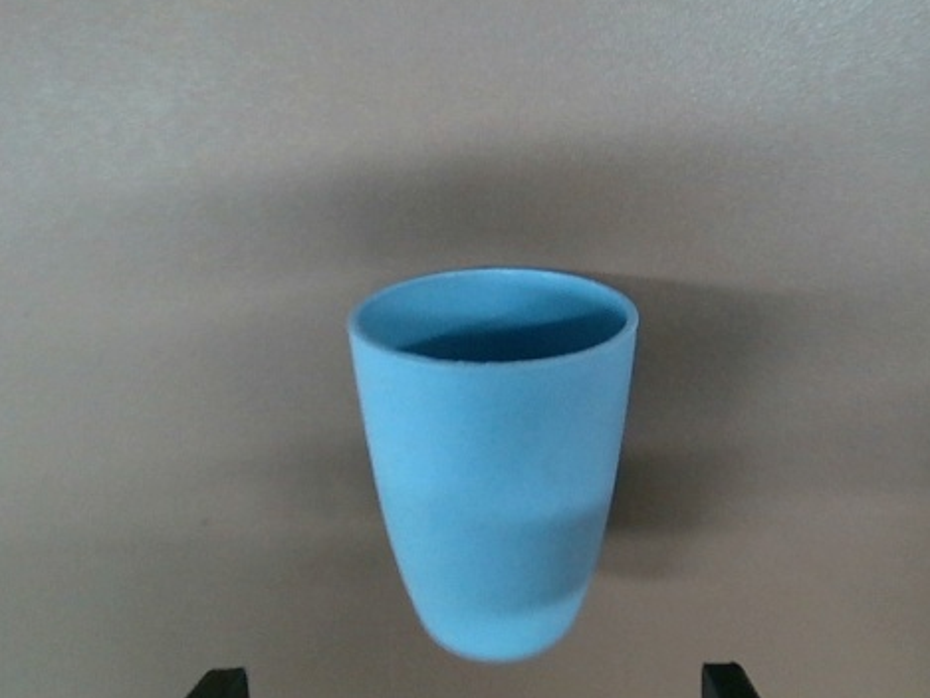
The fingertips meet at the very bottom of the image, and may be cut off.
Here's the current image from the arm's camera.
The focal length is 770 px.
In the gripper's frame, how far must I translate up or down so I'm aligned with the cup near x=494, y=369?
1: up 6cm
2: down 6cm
1: up 6cm
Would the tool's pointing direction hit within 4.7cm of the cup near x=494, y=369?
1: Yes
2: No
2: No
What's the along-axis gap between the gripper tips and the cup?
3cm.
